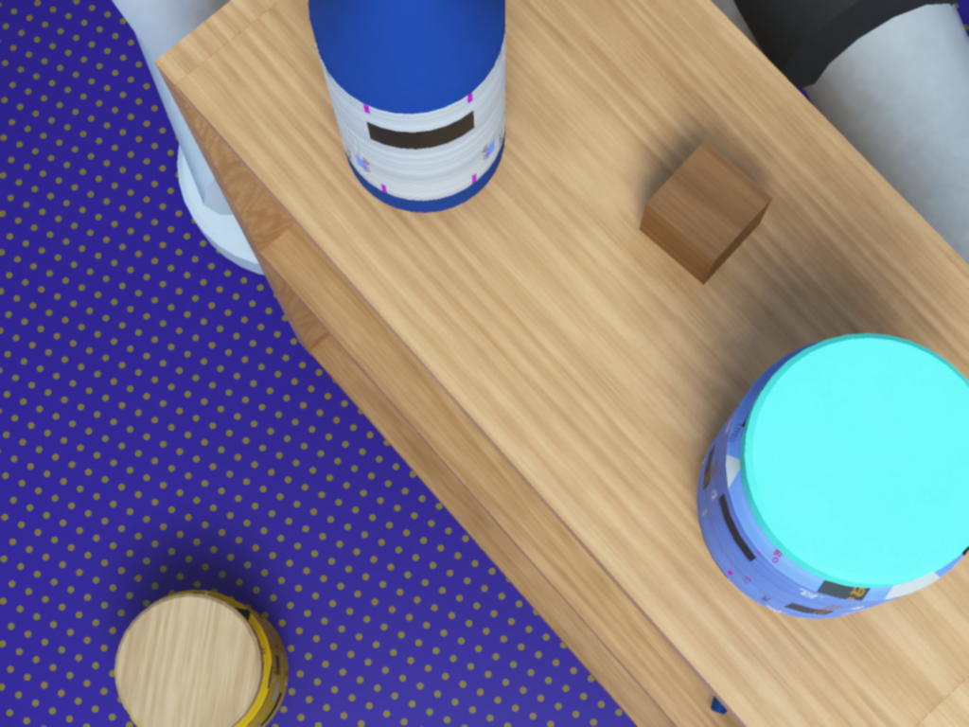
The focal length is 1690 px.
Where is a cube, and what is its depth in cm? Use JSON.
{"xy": [704, 212], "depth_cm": 58.4}
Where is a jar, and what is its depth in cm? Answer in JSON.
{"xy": [201, 664], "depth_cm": 93.7}
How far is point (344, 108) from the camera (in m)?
0.54
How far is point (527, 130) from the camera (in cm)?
62.4
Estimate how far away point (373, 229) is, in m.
0.62
